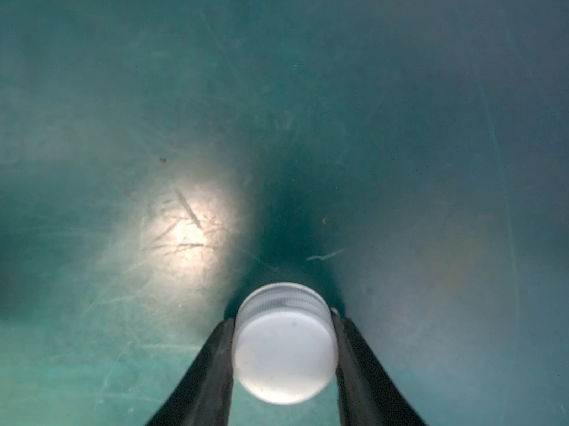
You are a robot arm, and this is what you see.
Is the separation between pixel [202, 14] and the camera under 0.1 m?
yes
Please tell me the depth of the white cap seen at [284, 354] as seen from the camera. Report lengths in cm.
8.6 cm
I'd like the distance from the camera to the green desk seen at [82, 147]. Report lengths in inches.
2.9 in
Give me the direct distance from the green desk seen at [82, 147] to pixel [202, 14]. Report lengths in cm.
5.4 cm
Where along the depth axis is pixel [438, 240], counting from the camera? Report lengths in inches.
3.6 in
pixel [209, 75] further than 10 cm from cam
no
